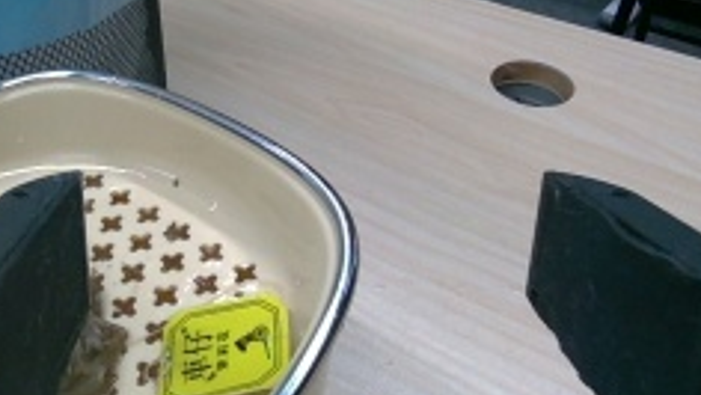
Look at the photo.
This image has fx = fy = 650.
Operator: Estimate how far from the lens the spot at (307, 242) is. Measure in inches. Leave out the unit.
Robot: 6.5
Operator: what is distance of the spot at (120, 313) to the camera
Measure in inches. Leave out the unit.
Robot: 6.5
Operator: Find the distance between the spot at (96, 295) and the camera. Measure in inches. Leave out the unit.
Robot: 6.6
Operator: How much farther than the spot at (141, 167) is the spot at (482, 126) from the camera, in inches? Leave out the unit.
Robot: 7.7
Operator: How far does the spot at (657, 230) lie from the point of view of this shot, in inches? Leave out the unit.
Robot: 3.2
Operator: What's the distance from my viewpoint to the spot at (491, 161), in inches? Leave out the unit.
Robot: 14.7
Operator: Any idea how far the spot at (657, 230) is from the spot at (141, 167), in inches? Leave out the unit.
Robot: 6.2
